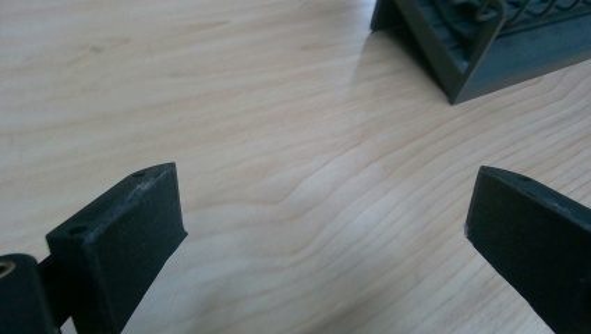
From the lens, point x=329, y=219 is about 0.14 meters away.
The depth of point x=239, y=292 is 0.12 meters.
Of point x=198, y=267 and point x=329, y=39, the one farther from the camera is point x=329, y=39.
